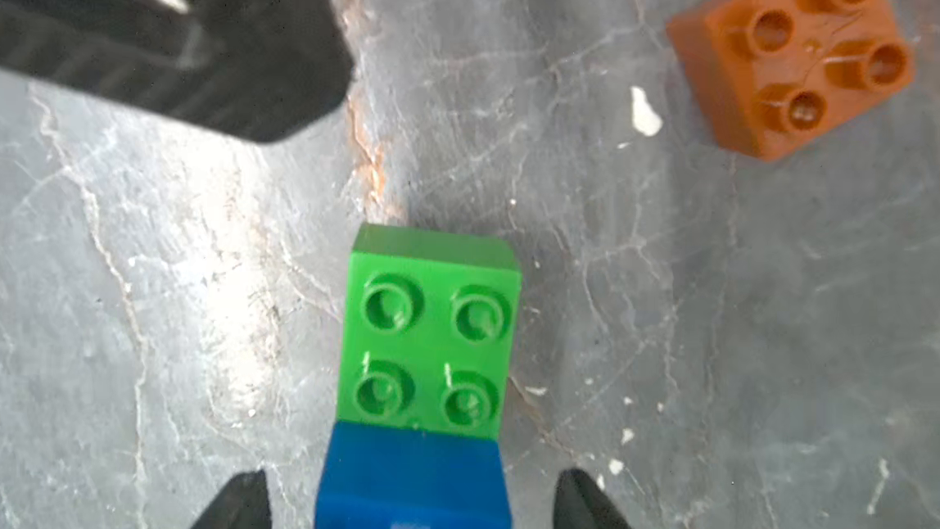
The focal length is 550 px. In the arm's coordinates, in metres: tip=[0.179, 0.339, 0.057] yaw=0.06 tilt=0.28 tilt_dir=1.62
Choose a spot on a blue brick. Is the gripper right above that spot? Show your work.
Blue brick: at (415, 505)
Going straight down, the gripper lands at: (411, 499)
Error right in the image ≈ 0.000 m
Error up in the image ≈ 0.005 m
Image right, in the arm's axes = (cos(yaw), sin(yaw)) = (cos(0.06), sin(0.06)) = (0.998, 0.060)
Image up, in the arm's axes = (-sin(yaw), cos(yaw)) = (-0.060, 0.998)
Move = error right × image right + error up × image up = 0.000 × (0.998, 0.060) + 0.005 × (-0.060, 0.998) = (0.000, 0.005) m
Target = tip + move = (0.179, 0.339) + (0.000, 0.005) = (0.179, 0.344) m
Distance to move = √(0.000² + 0.005²) = 0.005 m
Lined up (within 0.02 m)? 0.005 < 0.02, so yes
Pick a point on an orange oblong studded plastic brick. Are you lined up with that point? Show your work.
Orange oblong studded plastic brick: at (792, 48)
Going straight down, the gripper lands at: (411, 499)
Error right in the image ≈ 0.074 m
Error up in the image ≈ 0.073 m
Image right, in the arm's axes = (cos(yaw), sin(yaw)) = (cos(0.06), sin(0.06)) = (0.998, 0.060)
Image up, in the arm's axes = (-sin(yaw), cos(yaw)) = (-0.060, 0.998)
Move = error right × image right + error up × image up = 0.074 × (0.998, 0.060) + 0.073 × (-0.060, 0.998) = (0.069, 0.077) m
Target = tip + move = (0.179, 0.339) + (0.069, 0.077) = (0.248, 0.416) m
Distance to move = √(0.069² + 0.077²) = 0.103 m
Lined up (within 0.02 m)? 0.103 ≥ 0.02, so no
